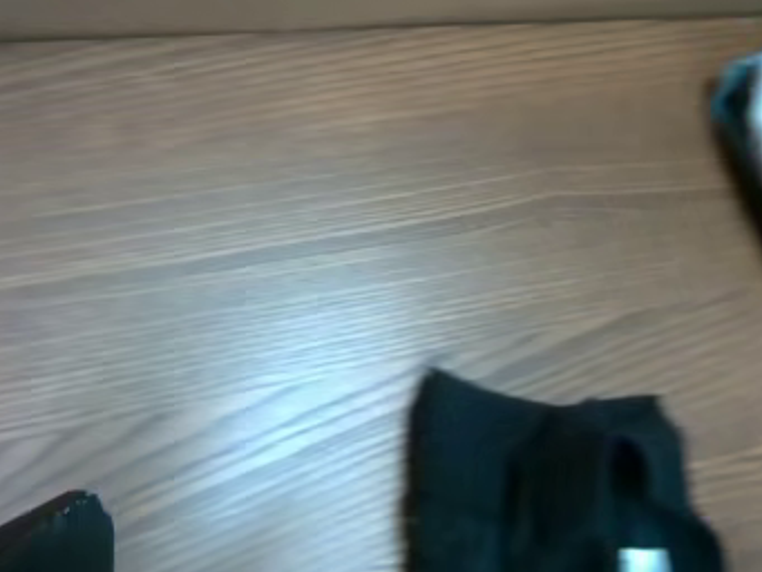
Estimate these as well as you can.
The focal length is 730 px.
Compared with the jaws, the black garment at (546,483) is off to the right.
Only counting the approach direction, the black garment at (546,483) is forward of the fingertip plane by 274 mm.
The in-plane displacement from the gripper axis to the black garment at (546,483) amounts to 51 mm to the right and 238 mm down.
